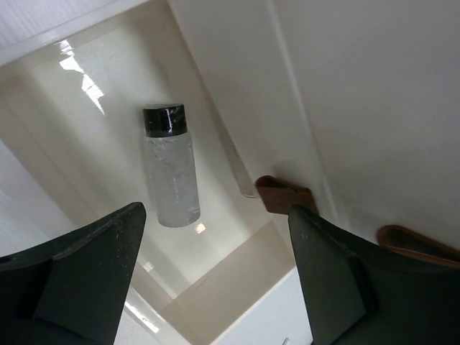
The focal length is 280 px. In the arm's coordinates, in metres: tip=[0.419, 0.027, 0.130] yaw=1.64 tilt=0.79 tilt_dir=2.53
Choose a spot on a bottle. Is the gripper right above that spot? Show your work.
Bottle: at (169, 149)
Going straight down, the gripper lands at: (152, 165)
Offset right in the image: about 0.006 m
Offset up in the image: about 0.019 m
Image right, in the arm's axes = (cos(yaw), sin(yaw)) = (cos(1.64), sin(1.64)) = (-0.069, 0.998)
Image up, in the arm's axes = (-sin(yaw), cos(yaw)) = (-0.998, -0.069)
Move = offset right * image right + offset up * image up = 0.006 * (-0.069, 0.998) + 0.019 * (-0.998, -0.069) = (-0.019, 0.005) m
New position = tip + move = (0.419, 0.027) + (-0.019, 0.005) = (0.400, 0.032) m
Distance to move = sqrt((-0.019)^2 + 0.005^2) = 0.01965 m
Lined up (within 0.02 m)? 0.01965 < 0.02, so yes
